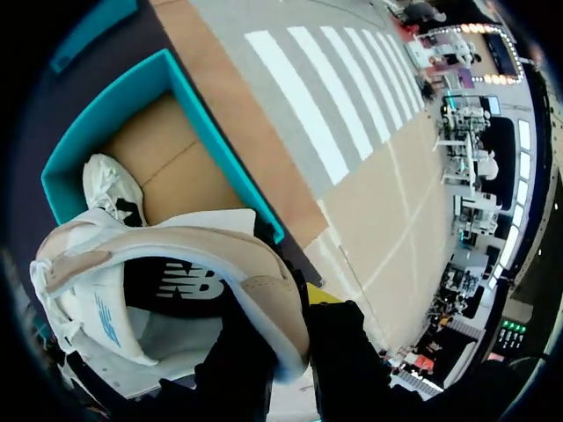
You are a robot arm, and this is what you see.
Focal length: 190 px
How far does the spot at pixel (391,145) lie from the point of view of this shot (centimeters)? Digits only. 185.5
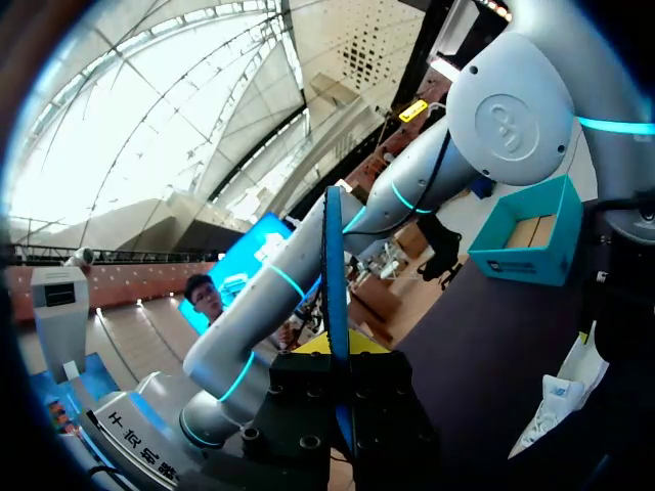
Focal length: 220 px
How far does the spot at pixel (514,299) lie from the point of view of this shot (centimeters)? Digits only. 47.6
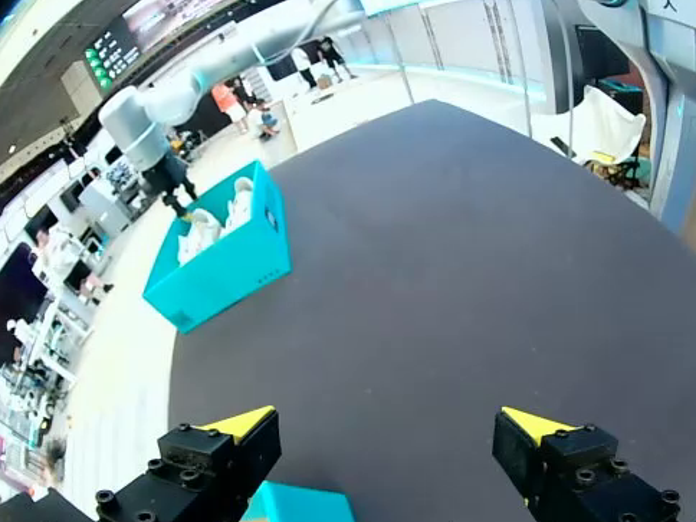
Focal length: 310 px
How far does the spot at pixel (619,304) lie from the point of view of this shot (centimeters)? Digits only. 27.9
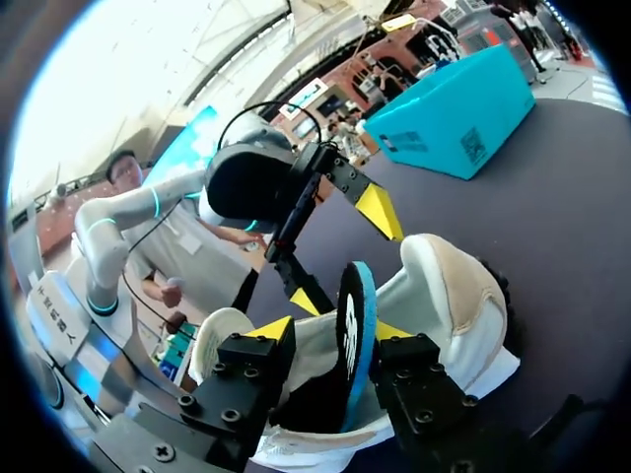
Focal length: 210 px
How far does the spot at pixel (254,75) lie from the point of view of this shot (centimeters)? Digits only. 428.7
